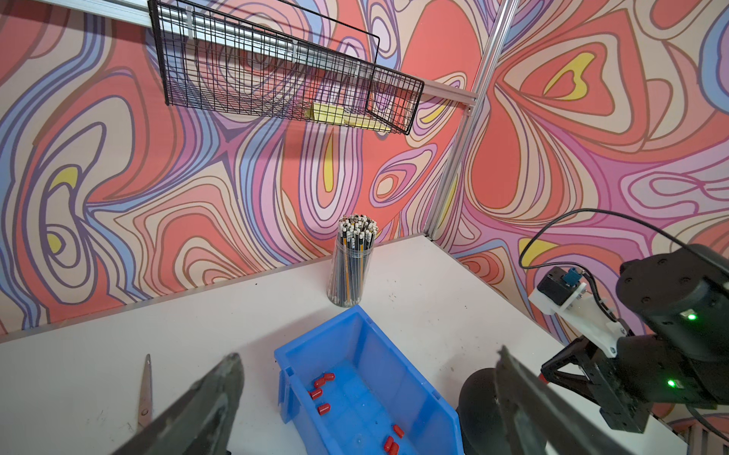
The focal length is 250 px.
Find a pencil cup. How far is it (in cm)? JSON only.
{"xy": [350, 261], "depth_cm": 52.1}
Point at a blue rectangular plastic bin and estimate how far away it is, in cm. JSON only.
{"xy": [378, 394], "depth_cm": 43.0}
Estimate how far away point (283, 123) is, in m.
0.522
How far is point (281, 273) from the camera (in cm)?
63.0
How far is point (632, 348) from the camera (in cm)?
27.1
